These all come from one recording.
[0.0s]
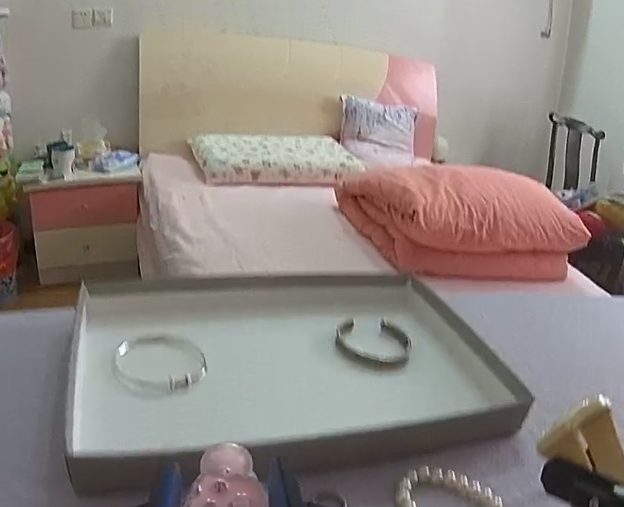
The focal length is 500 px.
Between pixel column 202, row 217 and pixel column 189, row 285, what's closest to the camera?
pixel column 189, row 285
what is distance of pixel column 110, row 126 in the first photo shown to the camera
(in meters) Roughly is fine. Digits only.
2.0
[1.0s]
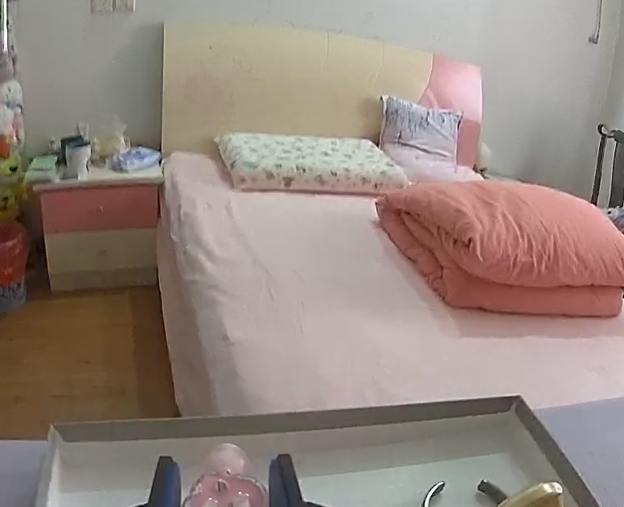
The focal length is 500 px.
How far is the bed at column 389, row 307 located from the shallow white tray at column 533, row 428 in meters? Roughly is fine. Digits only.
0.8
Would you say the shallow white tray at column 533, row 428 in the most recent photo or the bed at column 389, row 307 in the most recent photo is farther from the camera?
bed
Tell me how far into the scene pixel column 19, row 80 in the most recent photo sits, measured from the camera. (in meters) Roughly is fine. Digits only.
1.6
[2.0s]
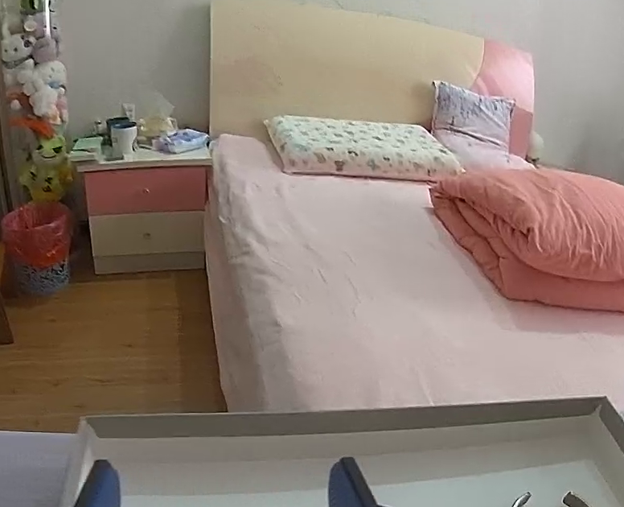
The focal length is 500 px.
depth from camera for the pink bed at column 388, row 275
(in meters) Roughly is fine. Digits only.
1.1
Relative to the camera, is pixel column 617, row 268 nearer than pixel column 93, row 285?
yep
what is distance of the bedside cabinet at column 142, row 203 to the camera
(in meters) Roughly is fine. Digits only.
1.7
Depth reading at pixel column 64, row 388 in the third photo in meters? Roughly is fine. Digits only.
1.2
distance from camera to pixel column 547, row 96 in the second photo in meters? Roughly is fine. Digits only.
2.5
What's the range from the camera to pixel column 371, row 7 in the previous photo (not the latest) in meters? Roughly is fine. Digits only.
2.0
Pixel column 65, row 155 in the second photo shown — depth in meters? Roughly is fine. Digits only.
1.7
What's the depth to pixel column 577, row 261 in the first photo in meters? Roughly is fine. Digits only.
2.3
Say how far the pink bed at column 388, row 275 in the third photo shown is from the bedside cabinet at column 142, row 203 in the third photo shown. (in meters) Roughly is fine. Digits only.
1.0
